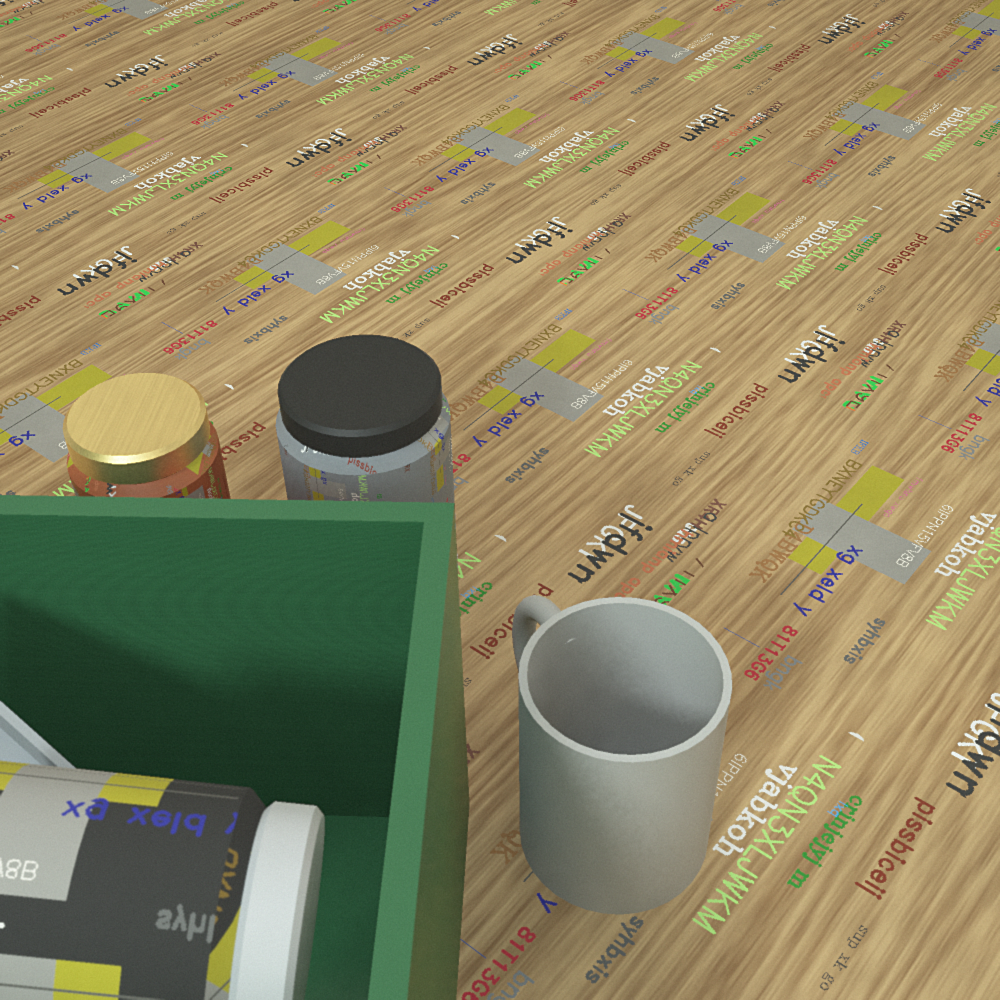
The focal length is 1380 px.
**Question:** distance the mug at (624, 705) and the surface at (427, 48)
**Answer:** My estimate is 69.5 cm.

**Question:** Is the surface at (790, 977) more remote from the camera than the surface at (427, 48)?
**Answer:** Nope

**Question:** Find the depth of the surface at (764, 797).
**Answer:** 56.9 cm from the camera.

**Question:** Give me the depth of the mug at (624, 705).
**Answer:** The mug at (624, 705) sits about 55.9 cm away.

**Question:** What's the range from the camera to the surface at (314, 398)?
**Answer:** Close to 57.2 cm.

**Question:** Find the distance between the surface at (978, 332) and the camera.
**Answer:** About 80.2 cm from the camera.

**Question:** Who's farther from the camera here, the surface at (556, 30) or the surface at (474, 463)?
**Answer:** The surface at (556, 30).

